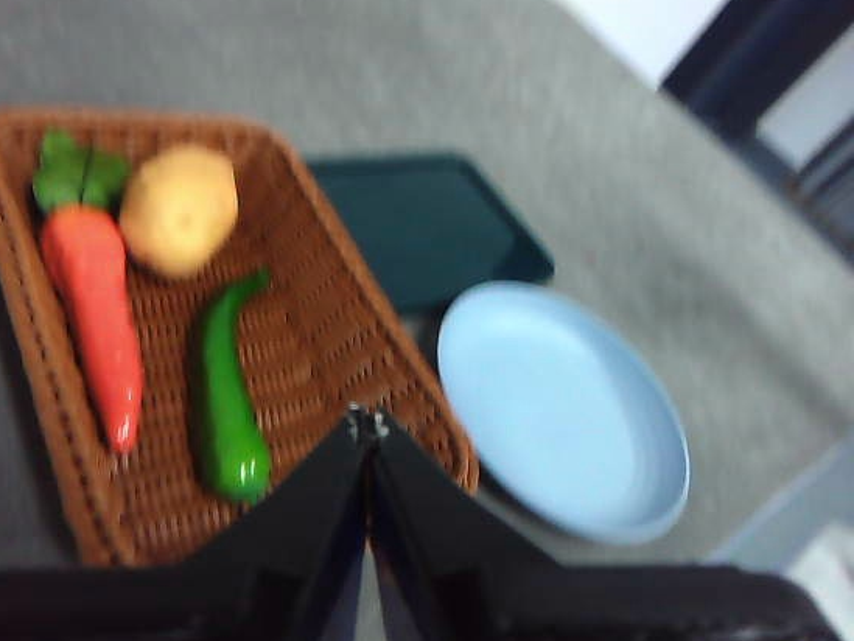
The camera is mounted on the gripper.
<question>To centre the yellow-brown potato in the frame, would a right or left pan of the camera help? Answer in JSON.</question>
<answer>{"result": "left"}</answer>
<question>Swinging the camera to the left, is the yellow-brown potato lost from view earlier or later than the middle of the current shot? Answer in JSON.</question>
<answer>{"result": "later"}</answer>
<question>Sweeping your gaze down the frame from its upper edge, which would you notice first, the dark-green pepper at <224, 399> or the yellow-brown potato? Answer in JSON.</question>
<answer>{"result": "the yellow-brown potato"}</answer>
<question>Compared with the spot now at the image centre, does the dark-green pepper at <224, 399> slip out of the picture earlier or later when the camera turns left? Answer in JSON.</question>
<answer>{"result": "later"}</answer>
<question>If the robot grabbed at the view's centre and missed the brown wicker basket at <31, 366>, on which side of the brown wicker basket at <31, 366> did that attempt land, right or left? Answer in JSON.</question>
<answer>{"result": "right"}</answer>
